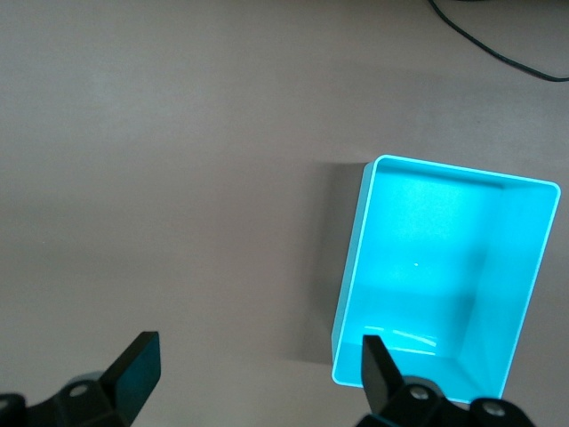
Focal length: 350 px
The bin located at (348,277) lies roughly 30.3 centimeters from the fingertips.
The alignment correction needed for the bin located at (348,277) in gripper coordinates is 9.5 centimeters right and 5.5 centimeters down.
